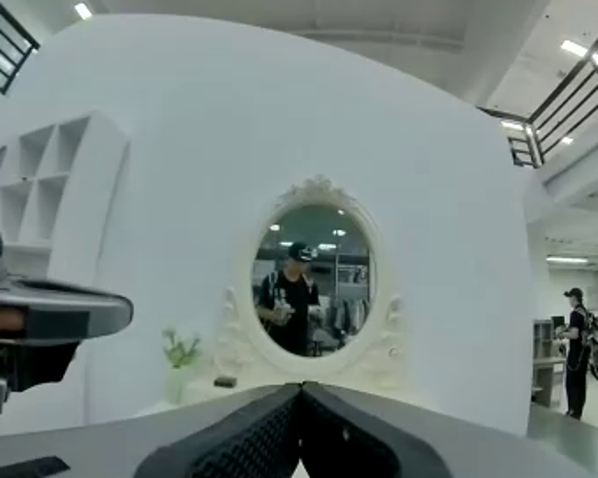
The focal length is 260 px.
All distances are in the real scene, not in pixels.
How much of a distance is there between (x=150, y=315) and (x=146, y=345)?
118 mm

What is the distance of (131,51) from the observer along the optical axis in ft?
4.622

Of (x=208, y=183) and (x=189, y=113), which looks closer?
(x=208, y=183)

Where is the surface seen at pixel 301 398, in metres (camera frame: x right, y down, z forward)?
(0.001, 0.063, 0.095)

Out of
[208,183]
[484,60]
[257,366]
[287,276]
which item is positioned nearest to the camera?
[257,366]

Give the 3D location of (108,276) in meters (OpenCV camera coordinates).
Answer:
(-0.836, 0.156, 1.007)

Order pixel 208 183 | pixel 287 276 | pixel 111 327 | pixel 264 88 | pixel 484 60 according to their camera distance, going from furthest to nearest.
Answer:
pixel 484 60
pixel 264 88
pixel 208 183
pixel 287 276
pixel 111 327

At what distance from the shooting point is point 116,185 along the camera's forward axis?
1.131 m

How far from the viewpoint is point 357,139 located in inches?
41.32

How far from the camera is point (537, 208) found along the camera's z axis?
252.0 centimetres

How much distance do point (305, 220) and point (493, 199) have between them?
2.573 ft

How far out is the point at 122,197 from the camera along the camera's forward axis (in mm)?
1103

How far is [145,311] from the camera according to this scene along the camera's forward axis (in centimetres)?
93.6

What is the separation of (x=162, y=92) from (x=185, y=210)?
0.758 m

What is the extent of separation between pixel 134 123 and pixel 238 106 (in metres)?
0.576

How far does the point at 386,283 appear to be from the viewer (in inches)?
34.28

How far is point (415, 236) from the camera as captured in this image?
36.28 inches

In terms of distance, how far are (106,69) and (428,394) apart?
2468 millimetres

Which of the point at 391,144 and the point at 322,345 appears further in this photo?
the point at 391,144

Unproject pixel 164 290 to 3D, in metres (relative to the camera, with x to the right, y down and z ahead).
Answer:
(-0.523, 0.197, 0.952)

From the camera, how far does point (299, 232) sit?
980 millimetres

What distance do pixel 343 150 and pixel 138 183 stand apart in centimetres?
92.6
